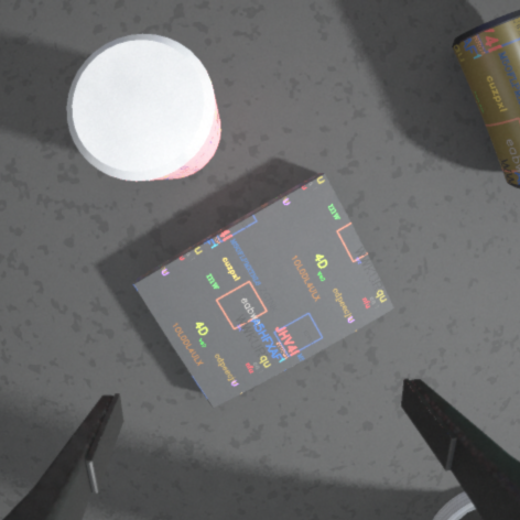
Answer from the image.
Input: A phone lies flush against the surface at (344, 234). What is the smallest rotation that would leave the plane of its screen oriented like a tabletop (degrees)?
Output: Approximately 0°
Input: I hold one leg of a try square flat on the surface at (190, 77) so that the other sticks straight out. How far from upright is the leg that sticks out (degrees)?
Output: Approximately 0°
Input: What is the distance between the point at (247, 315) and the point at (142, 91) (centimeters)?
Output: Approximately 16.9 cm
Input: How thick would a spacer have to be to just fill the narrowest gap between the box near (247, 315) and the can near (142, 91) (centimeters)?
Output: Approximately 4.2 cm
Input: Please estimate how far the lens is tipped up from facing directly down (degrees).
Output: Approximately 10°
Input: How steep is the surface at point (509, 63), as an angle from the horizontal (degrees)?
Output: Approximately 41°
